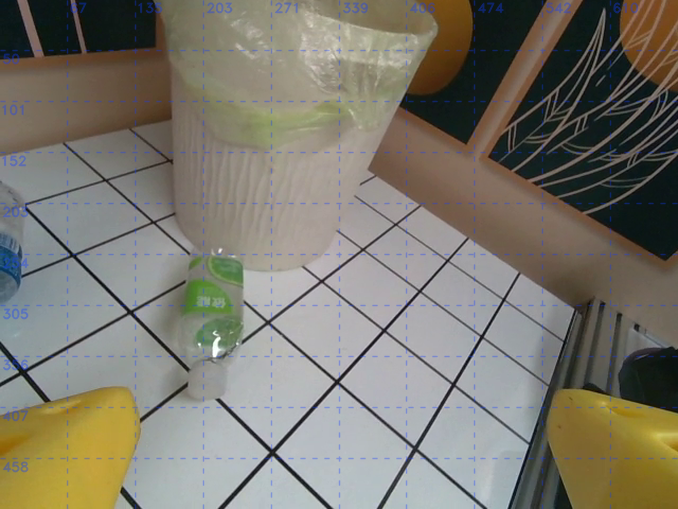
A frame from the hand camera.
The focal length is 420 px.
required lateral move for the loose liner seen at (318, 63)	Left
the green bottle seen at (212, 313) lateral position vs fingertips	12 cm to the left
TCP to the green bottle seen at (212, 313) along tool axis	25 cm
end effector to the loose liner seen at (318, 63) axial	29 cm
